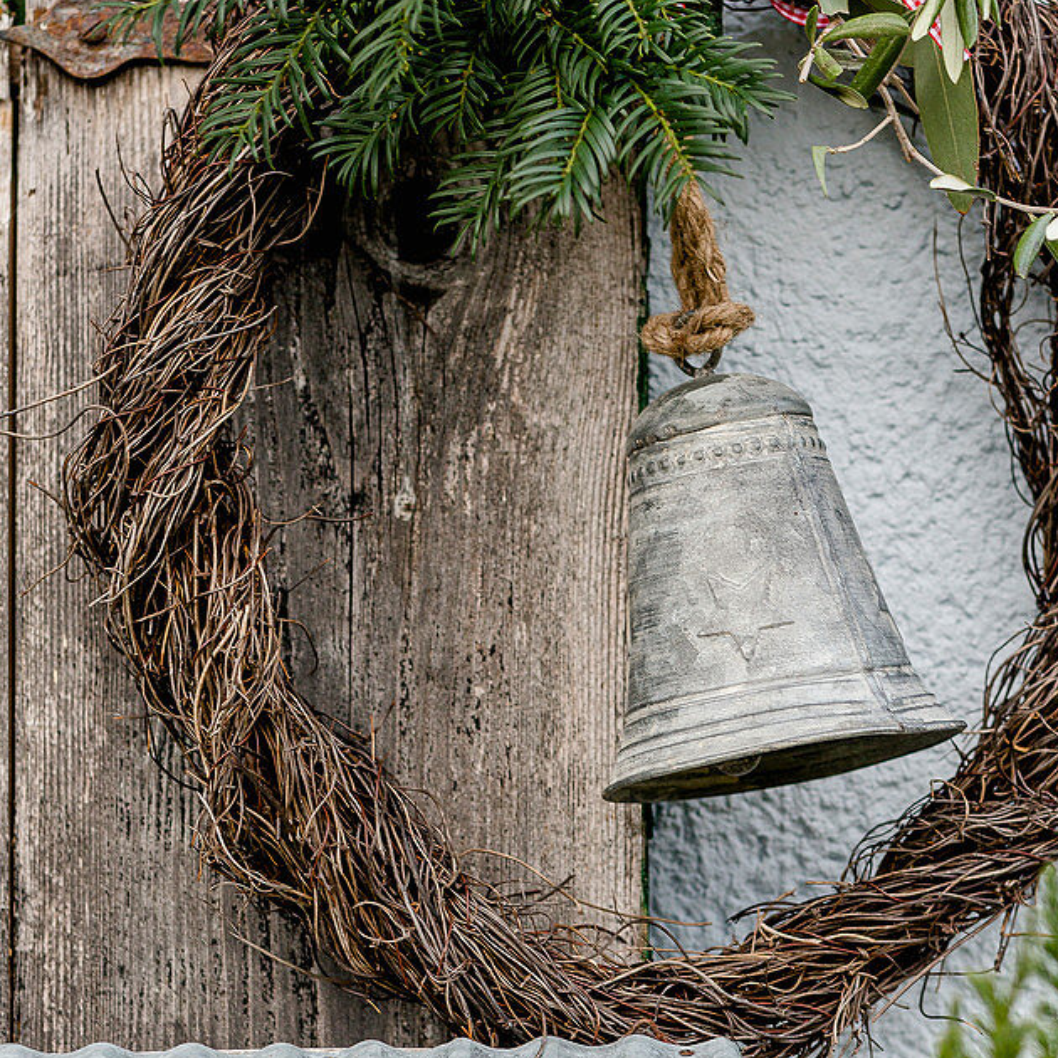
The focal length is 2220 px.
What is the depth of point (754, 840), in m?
0.851
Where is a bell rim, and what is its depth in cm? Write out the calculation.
Pixel: (788, 773)
Edges: (603, 795), (966, 726)
Size in pixels = √((966 − 603)² + (795 − 726)²) = 369 px
True size ≈ 12.8 cm
Distance = focal length × true size / size in pixels = 2220 × 12.8 / 369 = 77.0 cm
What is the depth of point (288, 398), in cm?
83.0
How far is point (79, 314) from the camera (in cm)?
83.2
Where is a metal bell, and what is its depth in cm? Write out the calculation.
Pixel: (751, 605)
Edges: (706, 377), (788, 780)
Size in pixels = √((788 − 706)² + (780 − 377)²) = 411 px
True size ≈ 13.6 cm
Distance = focal length × true size / size in pixels = 2220 × 13.6 / 411 = 73.5 cm
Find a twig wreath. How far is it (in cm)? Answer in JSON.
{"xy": [534, 121], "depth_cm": 73.7}
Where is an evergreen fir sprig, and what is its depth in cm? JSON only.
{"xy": [452, 12], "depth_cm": 75.2}
